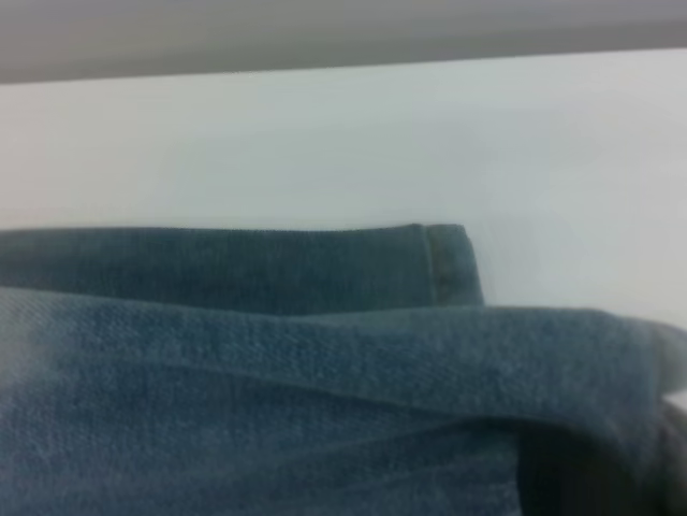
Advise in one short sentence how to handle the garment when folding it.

Grip the fabric by its edge and lay it flat, smoothing out the creases before folding.

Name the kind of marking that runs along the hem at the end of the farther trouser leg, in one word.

Stitching

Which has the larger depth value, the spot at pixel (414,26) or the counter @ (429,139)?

It would be the spot at pixel (414,26).

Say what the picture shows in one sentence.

A pair of blue denim jeans lies on a plain white surface, with one leg partly overlapping the other.

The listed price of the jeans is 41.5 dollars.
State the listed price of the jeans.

41.5 dollars

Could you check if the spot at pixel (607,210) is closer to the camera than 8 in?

no

